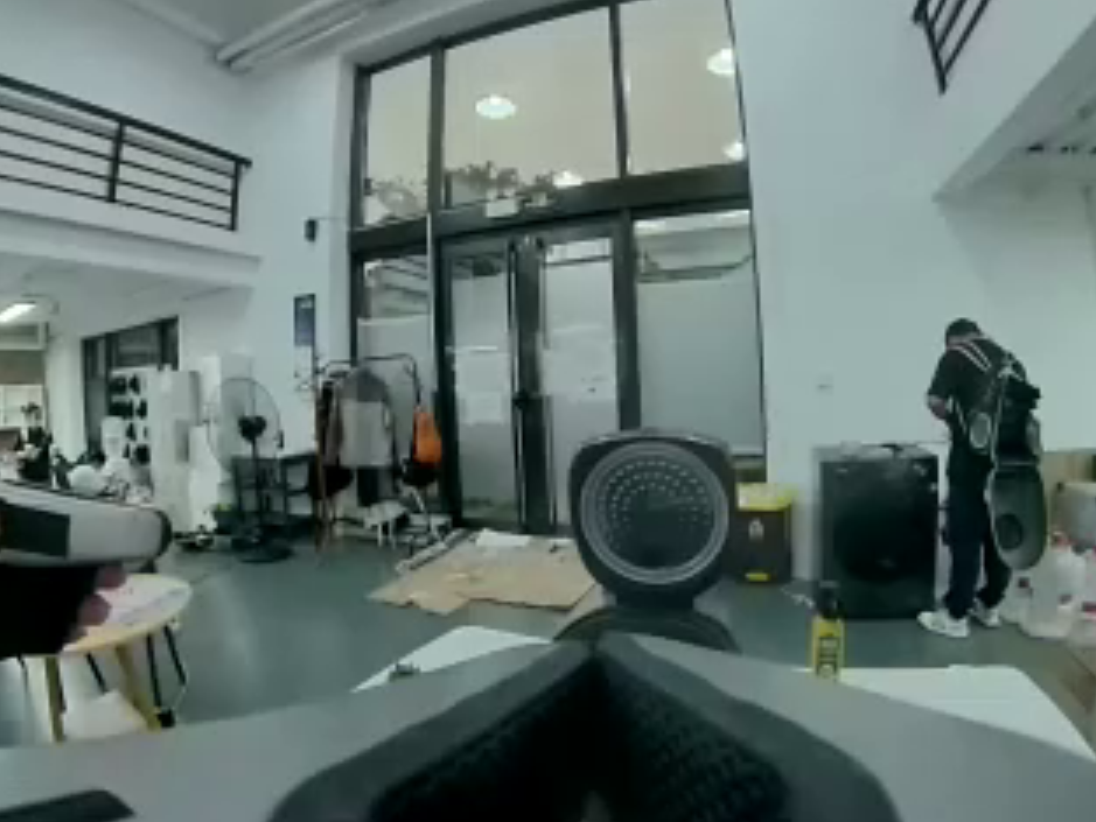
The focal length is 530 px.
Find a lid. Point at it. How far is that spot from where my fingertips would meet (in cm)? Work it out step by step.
Where the fingertips would meet: pixel (566, 623), depth ~ 10.7 cm
Lid: pixel (653, 519), depth ~ 80.6 cm
Ahead = object depth - fingertip depth = 80.6 - 10.7 = 69.9 cm
Right of the fingertips ~ 9.0 cm
Down from the fingertips ~ 17.4 cm
Total distance = sqrt(ahead**2 + right**2 + down**2) = sqrt(69.9**2 + 9.0**2 + 17.4**2) = 72.6 cm
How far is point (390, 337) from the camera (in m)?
4.303
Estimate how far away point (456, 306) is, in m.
4.150
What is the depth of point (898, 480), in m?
2.366
